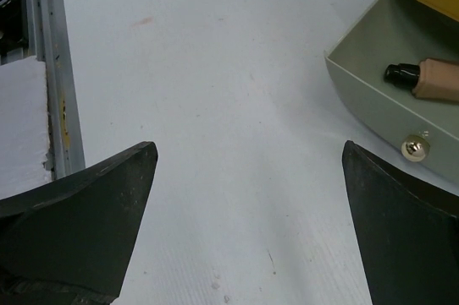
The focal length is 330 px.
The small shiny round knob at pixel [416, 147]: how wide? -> Roughly 2.3 cm.
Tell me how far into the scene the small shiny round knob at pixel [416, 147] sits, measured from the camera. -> Roughly 28.4 cm.
